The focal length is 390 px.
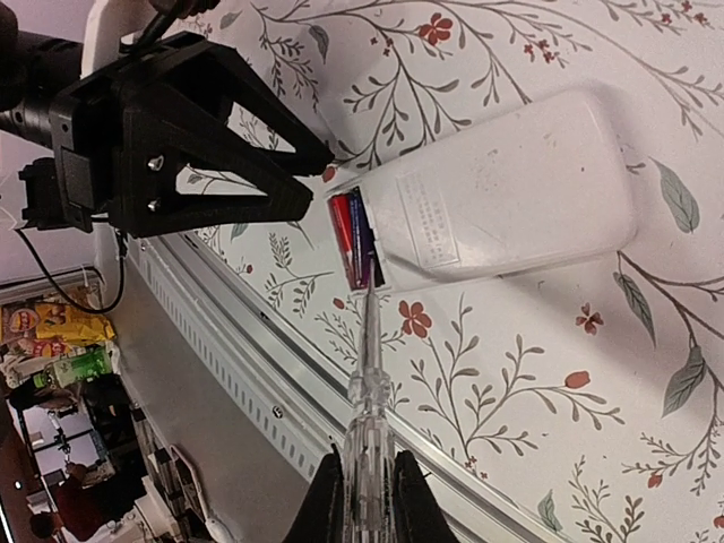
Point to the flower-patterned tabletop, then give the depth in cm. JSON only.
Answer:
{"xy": [588, 373], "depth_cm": 12.9}

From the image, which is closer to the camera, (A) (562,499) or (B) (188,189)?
(A) (562,499)

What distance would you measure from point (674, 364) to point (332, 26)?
0.718 ft

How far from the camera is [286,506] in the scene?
1.026 feet

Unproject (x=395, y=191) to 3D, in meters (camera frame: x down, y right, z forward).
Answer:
(-0.031, 0.013, 0.152)

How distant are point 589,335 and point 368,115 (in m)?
0.136

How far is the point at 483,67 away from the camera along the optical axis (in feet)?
0.435

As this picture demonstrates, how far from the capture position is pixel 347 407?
0.225 meters

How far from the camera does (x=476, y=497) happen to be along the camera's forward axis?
17.4 centimetres

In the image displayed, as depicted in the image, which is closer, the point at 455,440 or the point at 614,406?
the point at 614,406

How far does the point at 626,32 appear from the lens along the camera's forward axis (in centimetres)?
9.4

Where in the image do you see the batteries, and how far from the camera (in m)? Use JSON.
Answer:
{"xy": [353, 240], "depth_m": 0.172}

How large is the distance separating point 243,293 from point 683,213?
10.53 inches

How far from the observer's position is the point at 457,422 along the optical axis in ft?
0.573

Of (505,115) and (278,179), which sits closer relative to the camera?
(505,115)

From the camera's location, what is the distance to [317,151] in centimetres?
17.4

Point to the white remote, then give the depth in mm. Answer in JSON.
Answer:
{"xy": [509, 198], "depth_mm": 123}

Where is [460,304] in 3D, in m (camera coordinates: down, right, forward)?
(0.015, 0.042, 0.162)

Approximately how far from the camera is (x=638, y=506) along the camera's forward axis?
11.7cm

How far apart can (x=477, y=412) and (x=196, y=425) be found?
39.0cm
